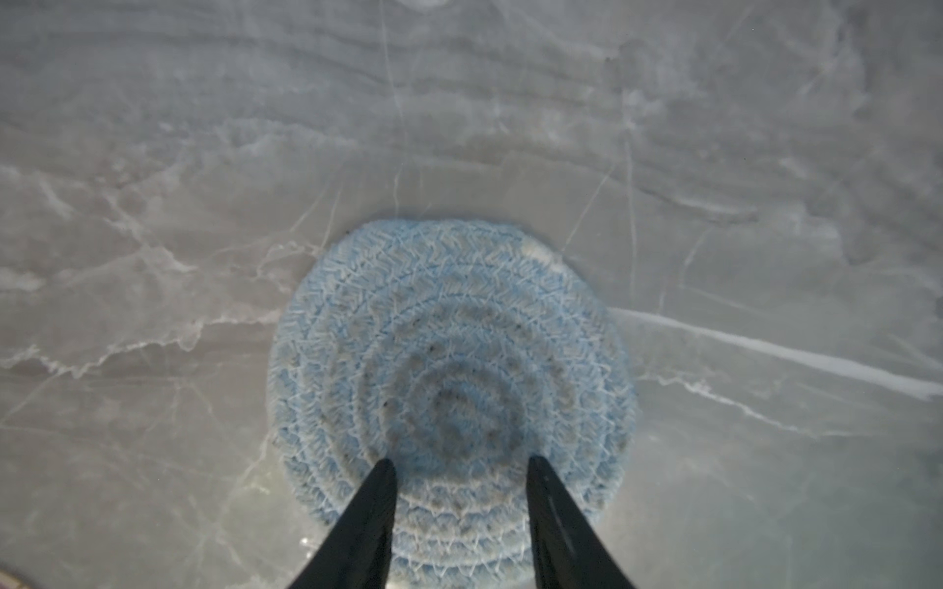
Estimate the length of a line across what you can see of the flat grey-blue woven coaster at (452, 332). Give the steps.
True size ≈ 11.3 cm
Edge pixels: (302, 280), (601, 514)
Size in pixels = √((601 - 302)² + (514 - 280)²) = 380 px
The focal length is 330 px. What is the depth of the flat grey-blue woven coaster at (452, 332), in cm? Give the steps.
Depth = focal length × true size / size in pixels = 330 × 11.3 / 380 = 9.8 cm
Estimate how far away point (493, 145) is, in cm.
9.4
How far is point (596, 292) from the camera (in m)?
0.099
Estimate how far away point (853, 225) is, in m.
0.098
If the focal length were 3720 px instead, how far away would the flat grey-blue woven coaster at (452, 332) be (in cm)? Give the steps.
Depth = focal length × true size / size in pixels = 3720 × 11.3 / 380 = 110.6 cm
